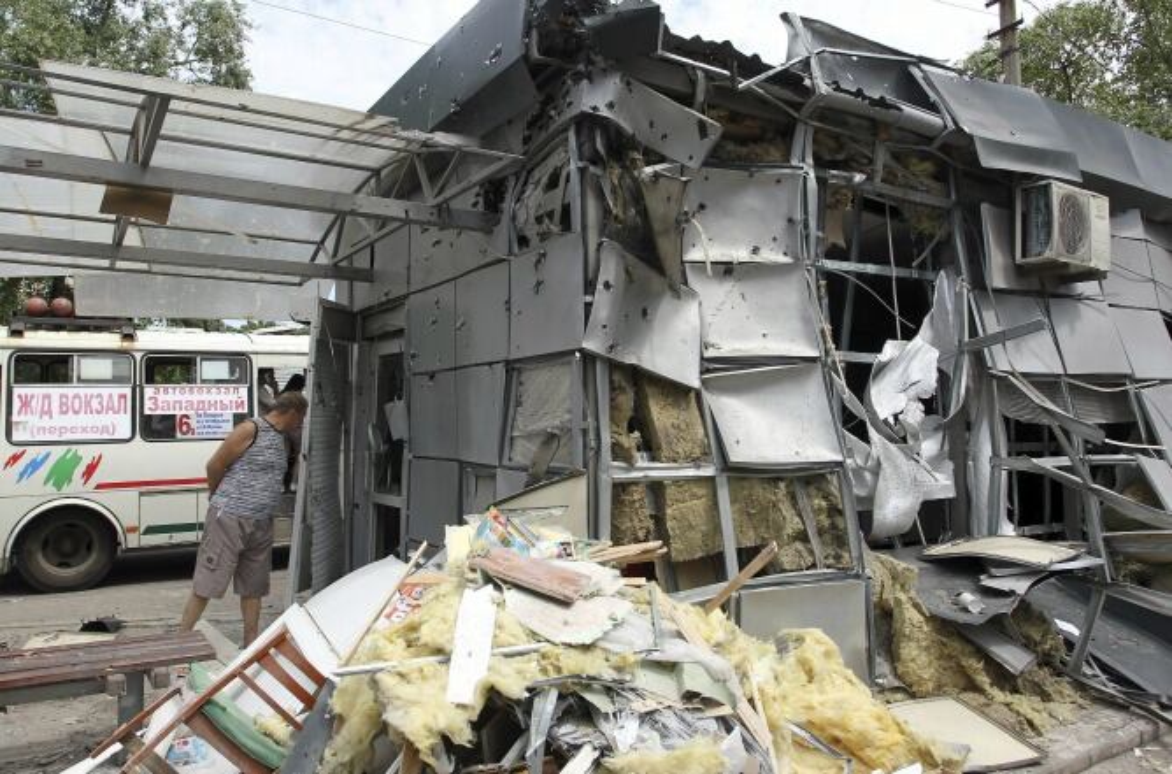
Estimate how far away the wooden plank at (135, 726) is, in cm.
321.9
